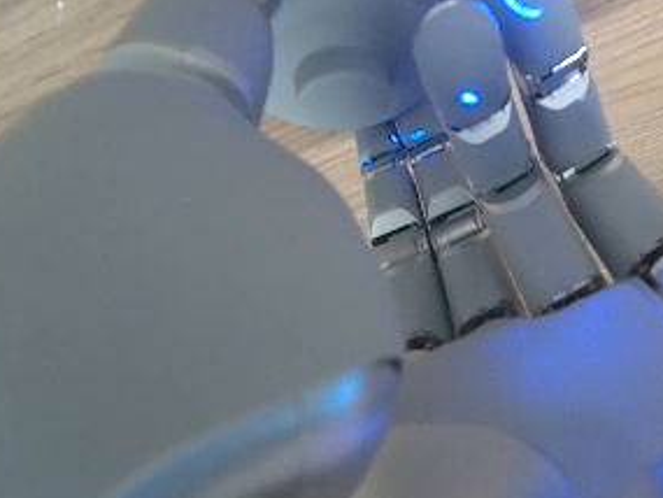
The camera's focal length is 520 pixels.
Q: Which object lies further away from the lens, the surface at (350, 164) or the surface at (619, 82)?
A: The surface at (350, 164).
Q: What's the depth to the surface at (638, 131)? (in inches) A rough figure will do. Spell it out.
A: Eight inches.
Q: Need the farther of the surface at (592, 175) and the surface at (368, 3) from the camera.
A: The surface at (368, 3).
Q: Tell me how far it is between the surface at (592, 175) and the surface at (350, 164). (in inches) A rough figure will do. Spell it out.
A: Five inches.
